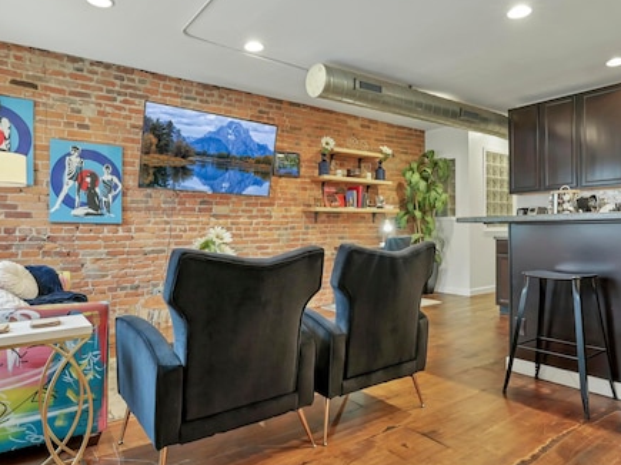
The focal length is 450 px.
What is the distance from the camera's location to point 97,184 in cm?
445

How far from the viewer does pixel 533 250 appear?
3195 millimetres

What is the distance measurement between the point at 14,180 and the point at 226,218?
239 centimetres

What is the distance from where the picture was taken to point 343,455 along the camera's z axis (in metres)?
2.15

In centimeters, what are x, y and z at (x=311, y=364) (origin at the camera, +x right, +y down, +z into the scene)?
(1, 67, 225)

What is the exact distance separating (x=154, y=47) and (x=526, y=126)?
4.29 m

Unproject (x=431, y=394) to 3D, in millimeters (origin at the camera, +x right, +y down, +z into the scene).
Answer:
(810, 1077, 2892)

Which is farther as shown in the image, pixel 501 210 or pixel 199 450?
pixel 501 210

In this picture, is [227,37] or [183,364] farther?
[227,37]

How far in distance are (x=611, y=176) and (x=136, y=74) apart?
5.11 m

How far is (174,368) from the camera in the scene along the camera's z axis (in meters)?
1.82

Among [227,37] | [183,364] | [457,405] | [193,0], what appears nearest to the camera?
[183,364]

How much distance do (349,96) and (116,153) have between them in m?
2.35

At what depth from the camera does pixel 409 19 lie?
3328 mm

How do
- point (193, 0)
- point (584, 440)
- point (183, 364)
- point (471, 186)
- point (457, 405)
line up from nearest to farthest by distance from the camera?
1. point (183, 364)
2. point (584, 440)
3. point (457, 405)
4. point (193, 0)
5. point (471, 186)

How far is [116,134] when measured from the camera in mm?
4553

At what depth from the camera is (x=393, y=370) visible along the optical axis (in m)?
2.58

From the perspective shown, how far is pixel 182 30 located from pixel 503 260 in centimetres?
438

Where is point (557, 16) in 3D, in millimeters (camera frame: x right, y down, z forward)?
(1848, -1613, 3218)

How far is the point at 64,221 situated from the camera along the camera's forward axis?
4.28 m

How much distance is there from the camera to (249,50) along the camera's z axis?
407 cm

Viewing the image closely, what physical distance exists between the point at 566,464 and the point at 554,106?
14.4 feet

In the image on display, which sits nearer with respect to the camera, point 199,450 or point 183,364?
point 183,364
